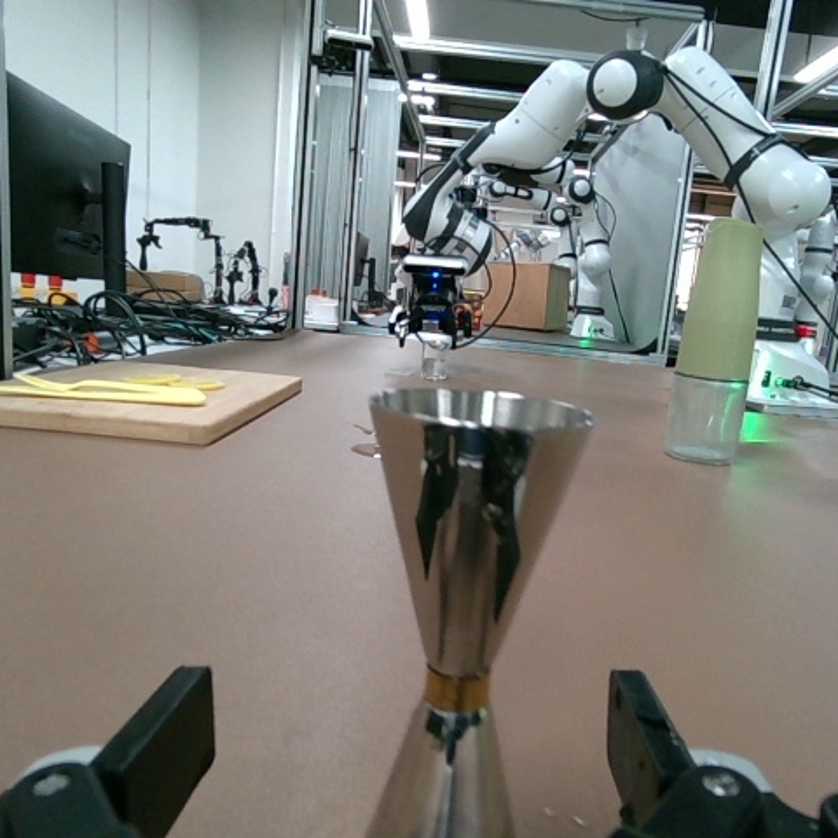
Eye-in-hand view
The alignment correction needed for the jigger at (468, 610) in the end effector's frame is one centimetre to the right and three centimetres up.
